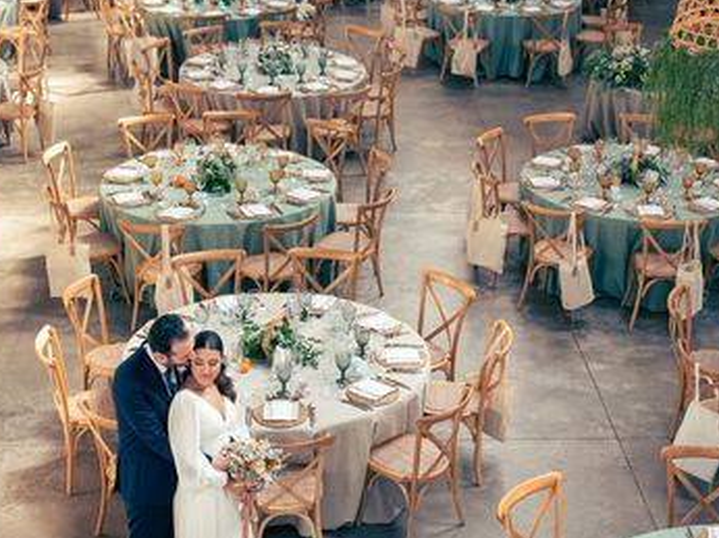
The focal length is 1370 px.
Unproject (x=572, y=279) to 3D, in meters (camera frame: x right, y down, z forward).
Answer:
(1.67, 0.08, 10.73)

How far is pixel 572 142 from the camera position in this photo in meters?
15.1

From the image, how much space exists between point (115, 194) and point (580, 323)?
3.89 m

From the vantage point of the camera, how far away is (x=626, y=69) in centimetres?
1444

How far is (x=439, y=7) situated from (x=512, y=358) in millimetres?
7788

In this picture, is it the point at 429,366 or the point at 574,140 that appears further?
the point at 574,140

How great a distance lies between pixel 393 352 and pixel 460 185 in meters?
5.37

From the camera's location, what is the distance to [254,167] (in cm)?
1167

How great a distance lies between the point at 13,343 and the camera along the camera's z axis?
415 inches

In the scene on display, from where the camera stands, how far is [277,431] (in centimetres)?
785

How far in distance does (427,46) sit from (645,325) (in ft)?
26.6

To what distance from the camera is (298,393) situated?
26.7ft

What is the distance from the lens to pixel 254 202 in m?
10.9

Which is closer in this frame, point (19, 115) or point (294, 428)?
point (294, 428)

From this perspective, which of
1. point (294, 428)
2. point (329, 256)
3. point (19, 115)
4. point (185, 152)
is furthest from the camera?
point (19, 115)

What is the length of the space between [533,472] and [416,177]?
18.3ft

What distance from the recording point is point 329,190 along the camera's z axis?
37.2 ft

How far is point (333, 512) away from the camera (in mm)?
8241

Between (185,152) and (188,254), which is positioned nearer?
(188,254)

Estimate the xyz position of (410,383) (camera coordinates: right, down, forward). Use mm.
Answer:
(315, 707, 8454)

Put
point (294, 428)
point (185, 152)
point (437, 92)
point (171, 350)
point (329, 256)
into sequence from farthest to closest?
point (437, 92)
point (185, 152)
point (329, 256)
point (294, 428)
point (171, 350)

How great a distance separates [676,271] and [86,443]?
4641 mm

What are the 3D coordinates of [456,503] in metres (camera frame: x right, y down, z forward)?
(0.60, 1.46, 8.49)
